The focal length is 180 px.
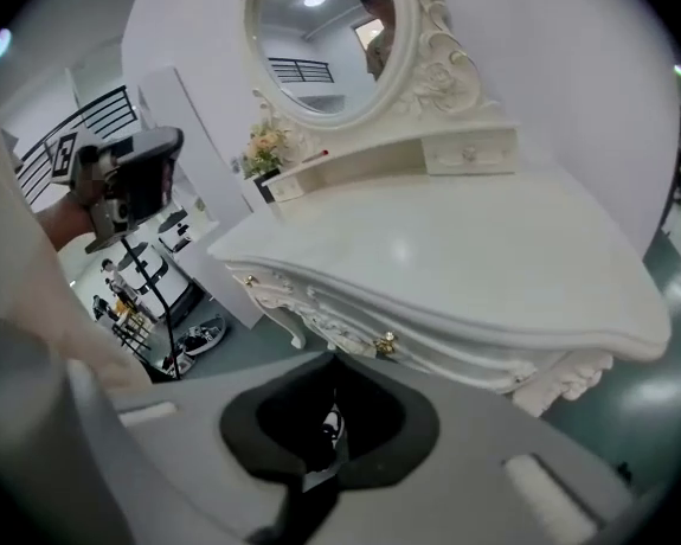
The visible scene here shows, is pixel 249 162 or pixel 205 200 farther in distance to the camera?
pixel 205 200

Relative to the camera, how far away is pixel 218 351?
1196mm

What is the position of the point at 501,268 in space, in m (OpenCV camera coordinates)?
(0.148, -0.002, 0.133)

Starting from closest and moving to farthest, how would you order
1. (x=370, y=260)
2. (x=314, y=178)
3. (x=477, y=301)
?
1. (x=477, y=301)
2. (x=370, y=260)
3. (x=314, y=178)

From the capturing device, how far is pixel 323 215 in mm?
366

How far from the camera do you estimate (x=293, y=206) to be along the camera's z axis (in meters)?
0.519

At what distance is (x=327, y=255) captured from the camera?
0.249 m

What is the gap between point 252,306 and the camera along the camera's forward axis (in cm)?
131.4

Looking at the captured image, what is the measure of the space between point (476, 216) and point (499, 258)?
82 mm

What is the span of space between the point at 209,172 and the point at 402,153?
1182 mm

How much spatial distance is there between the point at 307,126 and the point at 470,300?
2.044 ft

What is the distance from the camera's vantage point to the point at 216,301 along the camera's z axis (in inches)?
69.93

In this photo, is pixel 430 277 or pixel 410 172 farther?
pixel 410 172

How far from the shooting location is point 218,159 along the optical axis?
91.8 centimetres

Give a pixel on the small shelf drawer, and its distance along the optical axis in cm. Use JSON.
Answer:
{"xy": [468, 151], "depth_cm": 23.5}

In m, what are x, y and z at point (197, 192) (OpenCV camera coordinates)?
(-0.906, -0.495, 0.884)

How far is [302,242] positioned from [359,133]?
14.43 inches

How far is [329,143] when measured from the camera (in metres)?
0.479
